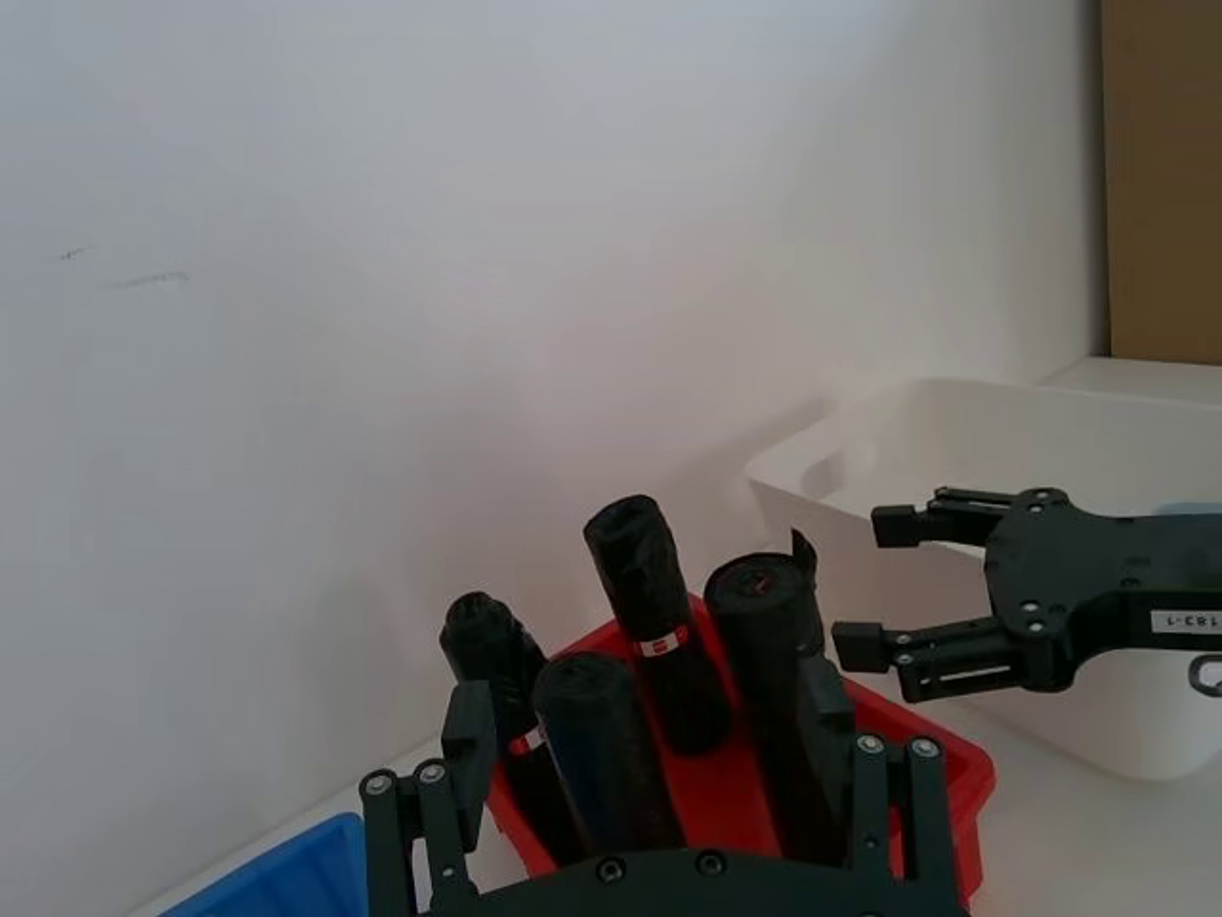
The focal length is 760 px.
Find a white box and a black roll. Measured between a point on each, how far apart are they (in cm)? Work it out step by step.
White box: pixel (1127, 457), depth ≈ 48.2 cm
Black roll: pixel (631, 539), depth ≈ 39.3 cm
Gap across the image ≈ 32.5 cm
Depth gap = 48.2 − 39.3 = 8.9 cm
Straight-line distance = √(gap across the image² + depth gap²) = √(32.5² + 8.9²) = 33.7 cm
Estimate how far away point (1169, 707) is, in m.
0.328
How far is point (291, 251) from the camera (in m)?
0.444
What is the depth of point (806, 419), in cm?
66.5
